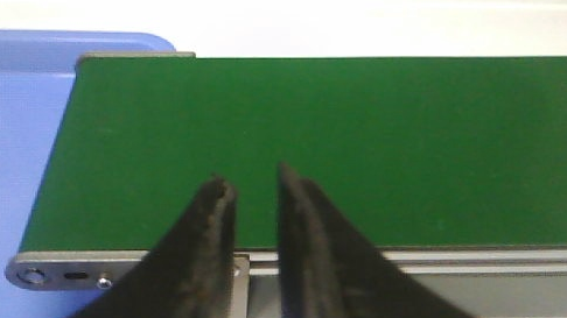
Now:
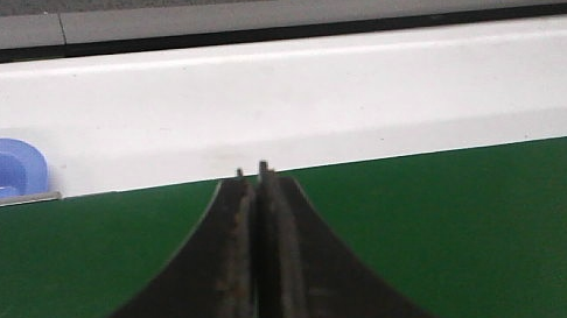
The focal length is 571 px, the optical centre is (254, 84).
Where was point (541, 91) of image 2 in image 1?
out of view
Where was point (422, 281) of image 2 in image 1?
[540, 148]
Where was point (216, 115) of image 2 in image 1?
[329, 43]
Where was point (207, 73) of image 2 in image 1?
[321, 12]
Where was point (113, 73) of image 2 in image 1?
[236, 6]
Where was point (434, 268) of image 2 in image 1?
[553, 139]
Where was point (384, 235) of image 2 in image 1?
[500, 111]
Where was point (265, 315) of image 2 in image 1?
on the gripper
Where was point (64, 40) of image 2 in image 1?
out of view
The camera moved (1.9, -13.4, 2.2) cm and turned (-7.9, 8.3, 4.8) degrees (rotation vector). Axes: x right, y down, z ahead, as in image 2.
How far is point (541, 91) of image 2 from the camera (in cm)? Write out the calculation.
Match in image 1: out of view, so can't triangulate
Estimated depth ≈ 51.1 cm
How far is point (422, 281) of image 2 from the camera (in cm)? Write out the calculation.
Match in image 1: (540, 148)
Lens distortion: small
Without the rotation = (540, 148) rotated by (7.9, -8.3, -4.8) degrees = (443, 48)
Disparity in y = 48 − 281 = -233 px
Pixels from centre = 48 − 84 = -36 px
Depth = (focal length × move down − pixels from centre × move ahead) / disparity = (571 × (-13.4) − (-36) × 2.2) / (-233) = (-7651.4 − (-79.2)) / (-233) = -7572.2 / (-233) = 32.5 cm
